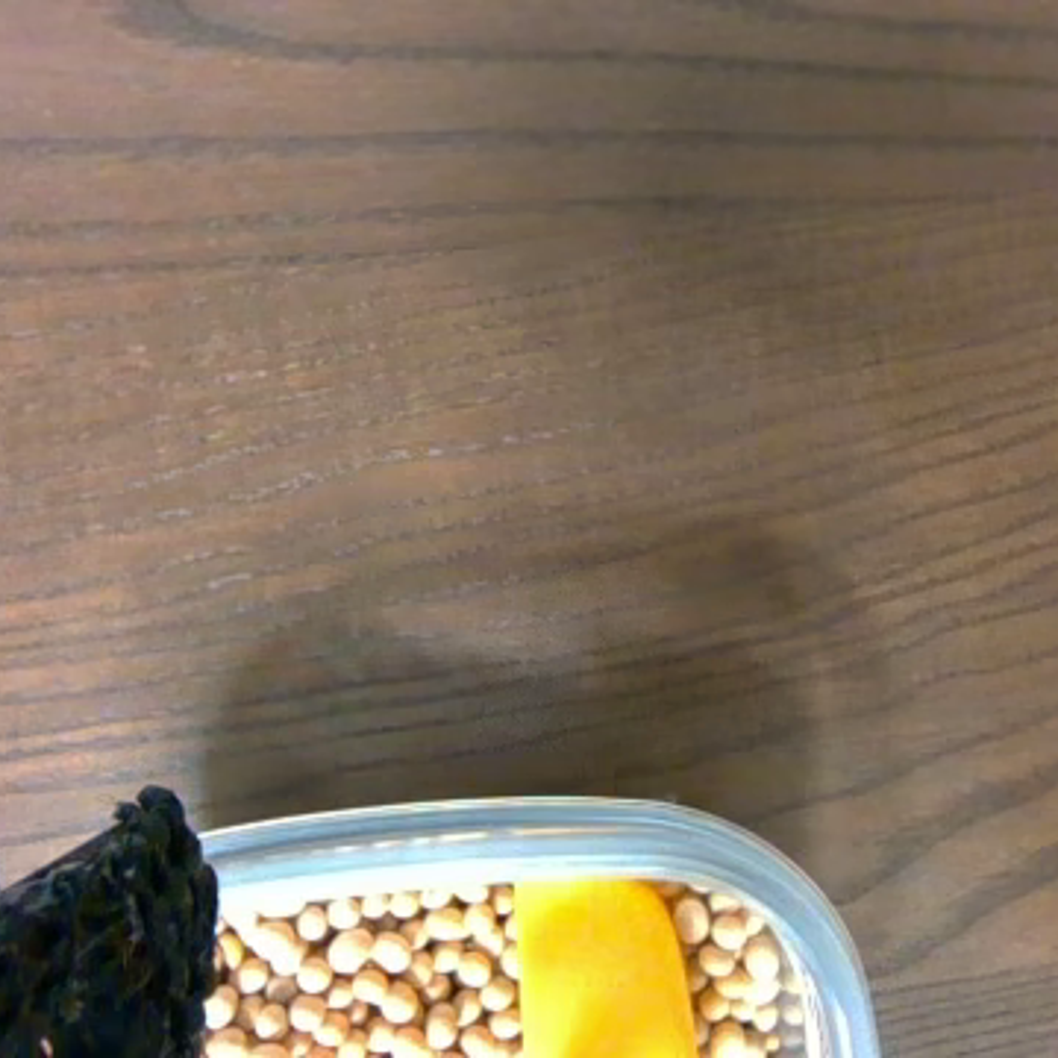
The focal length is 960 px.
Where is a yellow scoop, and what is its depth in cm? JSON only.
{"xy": [601, 959], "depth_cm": 16.6}
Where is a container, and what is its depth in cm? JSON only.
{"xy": [509, 839], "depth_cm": 16.0}
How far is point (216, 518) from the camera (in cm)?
22.4
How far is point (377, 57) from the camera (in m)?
0.227
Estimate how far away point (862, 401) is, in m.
0.232
